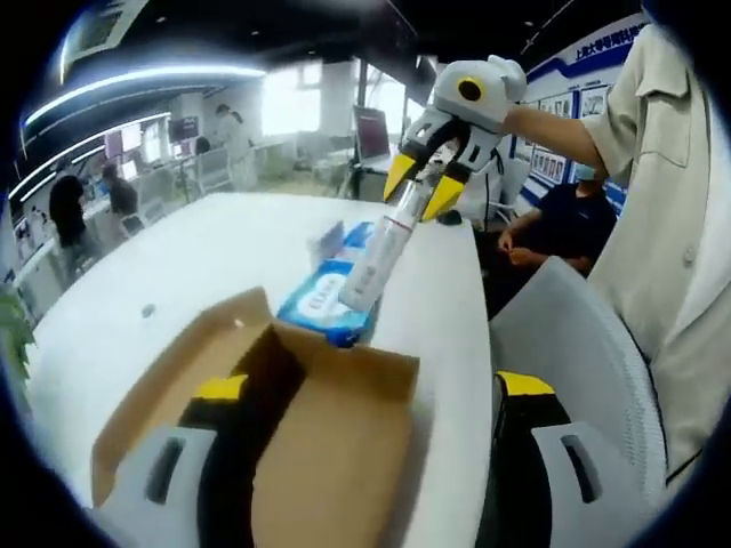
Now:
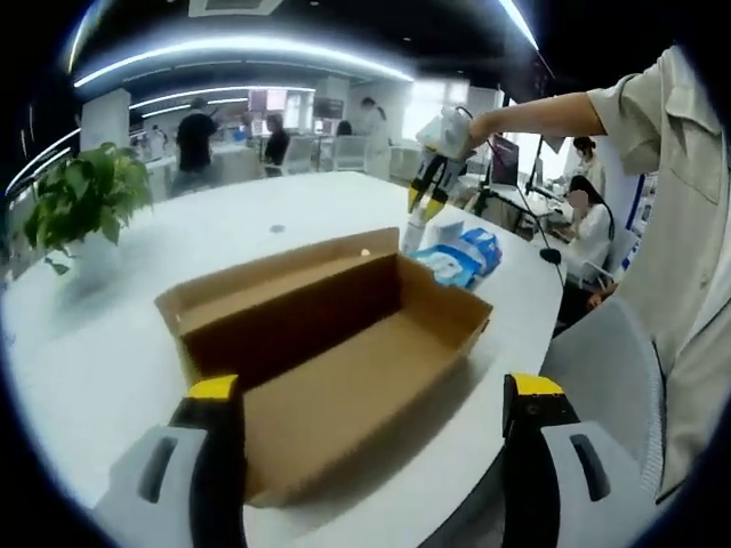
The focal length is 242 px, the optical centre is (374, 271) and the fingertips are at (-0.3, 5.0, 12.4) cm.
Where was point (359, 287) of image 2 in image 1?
[251, 379]
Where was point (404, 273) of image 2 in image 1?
[292, 345]
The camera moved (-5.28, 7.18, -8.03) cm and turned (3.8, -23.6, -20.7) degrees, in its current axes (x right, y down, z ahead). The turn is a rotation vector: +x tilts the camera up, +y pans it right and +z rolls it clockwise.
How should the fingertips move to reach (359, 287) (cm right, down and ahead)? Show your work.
In image 1: (251, 379)
Lens distortion: too large to triangulate
Depth by eye ≈ 30.3 cm
Right of the camera = (x - centre x) * depth / focal length = (359 - 374) * 30.3 / 242 = -1.9 cm
Down from the camera = (y - centre y) * depth / focal length = (287 - 271) * 30.3 / 242 = 2.0 cm
From the fingertips = (right, down, depth) - fingertips = (-1.9, 2.0, 30.3) - (-0.3, 5.0, 12.4) = (-1.6, -3.0, 17.9) cm
Between the fingers? no
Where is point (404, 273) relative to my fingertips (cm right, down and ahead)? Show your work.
In image 1: (292, 345)
Lens distortion: small
Without the rotation = (292, 345) rotated by (-3.8, 23.6, 20.7) degrees = (370, 342)
Parallax in y = 342 - 273 = 69 px
Pixels from centre = 342 - 271 = 71 px
Depth = (focal length * move down - pixels from centre * move ahead) / parallax = (242 * 7.18 - 71 * (-8.03)) / 69 = (1737.56 - (-570.13)) / 69 = 2307.69 / 69 = 33.4 cm
Right of the camera = (x - centre x) * depth / focal length = (404 - 374) * 33.4 / 242 = 4.1 cm
Down from the camera = (y - centre y) * depth / focal length = (273 - 271) * 33.4 / 242 = 0.3 cm
From the fingertips = (right, down, depth) - fingertips = (4.1, 0.3, 33.4) - (-0.3, 5.0, 12.4) = (4.4, -4.7, 21.0) cm
Between the fingers? no
